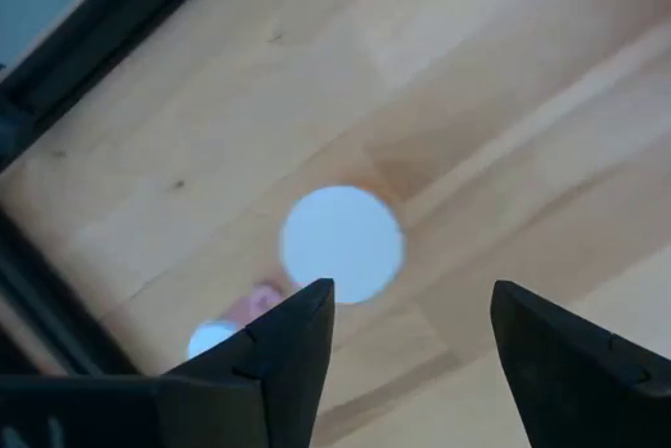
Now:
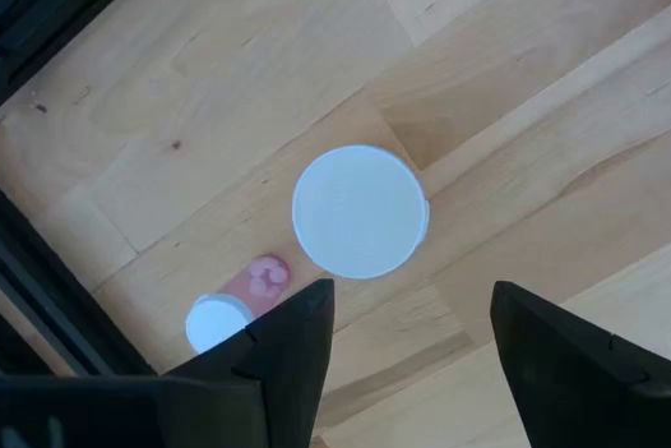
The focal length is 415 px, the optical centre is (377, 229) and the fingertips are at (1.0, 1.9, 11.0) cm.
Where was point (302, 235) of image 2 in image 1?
[293, 264]
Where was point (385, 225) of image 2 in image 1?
[364, 256]
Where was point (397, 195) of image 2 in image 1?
[374, 230]
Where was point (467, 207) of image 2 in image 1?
[445, 235]
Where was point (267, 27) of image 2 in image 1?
[261, 78]
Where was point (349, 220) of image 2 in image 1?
[333, 252]
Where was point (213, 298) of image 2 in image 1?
[215, 323]
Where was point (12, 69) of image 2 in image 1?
[35, 119]
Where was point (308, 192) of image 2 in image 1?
[297, 226]
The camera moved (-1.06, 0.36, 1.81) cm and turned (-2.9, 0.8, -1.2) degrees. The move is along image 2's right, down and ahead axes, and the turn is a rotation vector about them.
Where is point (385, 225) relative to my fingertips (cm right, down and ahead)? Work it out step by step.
Same point in image 1: (364, 256)
Lens distortion: small
Without the rotation = (364, 256) rotated by (2.9, -0.8, 1.2) degrees = (358, 235)
Parallax in x = 358 - 385 = -27 px
Pixels from centre = 358 - 377 = -19 px
Depth = (focal length × move right - pixels from centre × move ahead) / parallax = (415 × (-1.06) - (-19) × 1.81) / (-27) = (-439.9 - (-34.39)) / (-27) = -405.51 / (-27) = 15.0 cm
Right of the camera = (x - centre x) × depth / focal length = (385 - 377) × 15.0 / 415 = 0.3 cm
Down from the camera = (y - centre y) × depth / focal length = (225 - 229) × 15.0 / 415 = -0.1 cm
From the fingertips = (right, down, depth) - fingertips = (0.3, -0.1, 15.0) - (1.0, 1.9, 11.0) = (-0.7, -2.0, 4.0) cm
Is that point where the fingertips would close? no
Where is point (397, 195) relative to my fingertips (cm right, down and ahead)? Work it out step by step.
Same point in image 1: (374, 230)
Lens distortion: small
Without the rotation = (374, 230) rotated by (2.9, -0.8, 1.2) degrees = (368, 209)
Parallax in x = 368 - 397 = -29 px
Pixels from centre = 368 - 377 = -9 px
Depth = (focal length × move right - pixels from centre × move ahead) / parallax = (415 × (-1.06) - (-9) × 1.81) / (-29) = (-439.9 - (-16.29)) / (-29) = -423.61 / (-29) = 14.6 cm
Right of the camera = (x - centre x) × depth / focal length = (397 - 377) × 14.6 / 415 = 0.7 cm
Down from the camera = (y - centre y) × depth / focal length = (195 - 229) × 14.6 / 415 = -1.2 cm
From the fingertips = (right, down, depth) - fingertips = (0.7, -1.2, 14.6) - (1.0, 1.9, 11.0) = (-0.3, -3.1, 3.6) cm
Is that point where the fingertips would close? no
